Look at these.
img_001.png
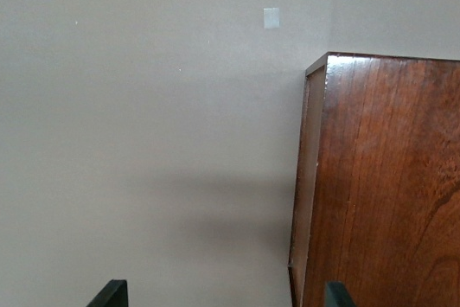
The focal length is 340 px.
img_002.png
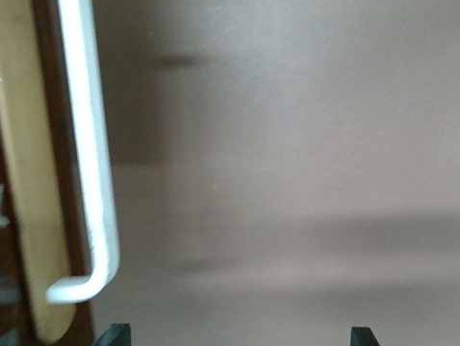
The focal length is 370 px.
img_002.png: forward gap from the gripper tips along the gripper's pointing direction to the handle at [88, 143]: 0.5 cm
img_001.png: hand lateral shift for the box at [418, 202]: 18.9 cm to the right
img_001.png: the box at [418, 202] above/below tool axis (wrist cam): 0.5 cm up
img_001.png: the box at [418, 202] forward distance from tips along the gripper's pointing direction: 18.6 cm
